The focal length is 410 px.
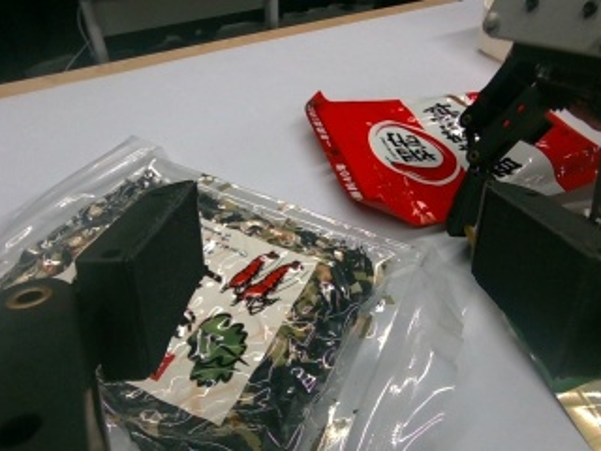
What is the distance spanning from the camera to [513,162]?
0.976 ft

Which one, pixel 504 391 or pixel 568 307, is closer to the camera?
pixel 568 307

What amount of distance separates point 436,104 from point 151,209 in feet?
1.092

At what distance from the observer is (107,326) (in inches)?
2.98

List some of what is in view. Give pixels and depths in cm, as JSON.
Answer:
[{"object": "bag", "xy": [280, 311], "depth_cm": 20.1}]

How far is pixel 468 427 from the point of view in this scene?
17.7 cm

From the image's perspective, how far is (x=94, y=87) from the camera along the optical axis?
391 mm

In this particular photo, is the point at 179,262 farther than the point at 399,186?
No

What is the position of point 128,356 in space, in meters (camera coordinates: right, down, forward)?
(-0.032, 0.025, 0.078)

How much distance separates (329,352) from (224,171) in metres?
0.164

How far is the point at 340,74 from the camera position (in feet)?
1.404

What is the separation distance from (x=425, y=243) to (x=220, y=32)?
228.0cm

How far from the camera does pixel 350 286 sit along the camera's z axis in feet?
0.710

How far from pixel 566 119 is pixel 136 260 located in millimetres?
432

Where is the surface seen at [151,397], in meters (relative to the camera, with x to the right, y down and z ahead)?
(-0.061, 0.070, 0.167)

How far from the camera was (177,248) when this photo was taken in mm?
92

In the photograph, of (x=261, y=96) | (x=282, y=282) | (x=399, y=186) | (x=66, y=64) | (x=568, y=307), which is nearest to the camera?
(x=568, y=307)

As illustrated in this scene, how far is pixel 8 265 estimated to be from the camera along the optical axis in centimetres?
22.0
